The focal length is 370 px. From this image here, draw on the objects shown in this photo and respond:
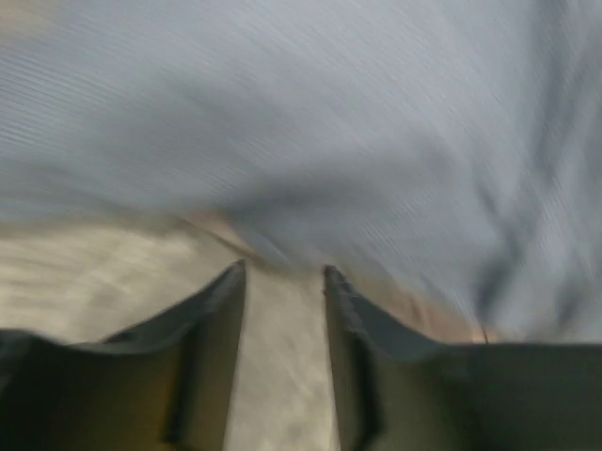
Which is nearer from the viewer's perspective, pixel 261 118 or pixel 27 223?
pixel 261 118

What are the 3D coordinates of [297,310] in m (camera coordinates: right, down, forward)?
(-0.002, 0.078, 0.346)

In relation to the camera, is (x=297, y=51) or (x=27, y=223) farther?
(x=27, y=223)

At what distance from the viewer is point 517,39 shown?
19.0 centimetres

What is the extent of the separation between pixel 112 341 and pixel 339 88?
0.513 feet

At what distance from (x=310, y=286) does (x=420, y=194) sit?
0.563 feet

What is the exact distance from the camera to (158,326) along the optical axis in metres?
0.084

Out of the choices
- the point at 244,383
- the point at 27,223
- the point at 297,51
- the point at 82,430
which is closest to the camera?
the point at 82,430

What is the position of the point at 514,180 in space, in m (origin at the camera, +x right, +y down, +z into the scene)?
(0.127, -0.028, 0.215)

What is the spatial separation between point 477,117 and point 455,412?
200mm

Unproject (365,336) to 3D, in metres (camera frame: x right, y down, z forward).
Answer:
(0.014, 0.023, 0.078)

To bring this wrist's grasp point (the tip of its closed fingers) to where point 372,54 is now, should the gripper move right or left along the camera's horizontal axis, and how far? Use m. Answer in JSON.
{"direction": "right", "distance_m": 0.042}

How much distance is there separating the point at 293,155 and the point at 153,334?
13.8 cm

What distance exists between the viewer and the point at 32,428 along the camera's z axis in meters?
0.036

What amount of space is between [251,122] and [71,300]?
184 mm

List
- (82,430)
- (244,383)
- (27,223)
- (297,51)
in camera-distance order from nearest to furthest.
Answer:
(82,430) < (297,51) < (27,223) < (244,383)

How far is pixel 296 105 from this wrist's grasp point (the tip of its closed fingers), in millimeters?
89

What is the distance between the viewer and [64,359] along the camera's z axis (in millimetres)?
40

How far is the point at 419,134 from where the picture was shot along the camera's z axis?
7.67 inches

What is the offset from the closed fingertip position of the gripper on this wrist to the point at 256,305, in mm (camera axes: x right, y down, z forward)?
(-32, 51, 176)

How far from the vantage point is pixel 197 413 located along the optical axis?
7.9 centimetres

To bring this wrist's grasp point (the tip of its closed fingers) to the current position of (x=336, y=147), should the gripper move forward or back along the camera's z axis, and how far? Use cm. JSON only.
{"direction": "forward", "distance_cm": 4.8}

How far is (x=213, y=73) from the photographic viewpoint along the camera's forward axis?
18.2cm

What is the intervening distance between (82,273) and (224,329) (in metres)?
0.208

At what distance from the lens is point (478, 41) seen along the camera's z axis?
0.185 m

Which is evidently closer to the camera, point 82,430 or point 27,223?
point 82,430

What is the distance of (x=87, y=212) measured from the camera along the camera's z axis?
0.265 metres
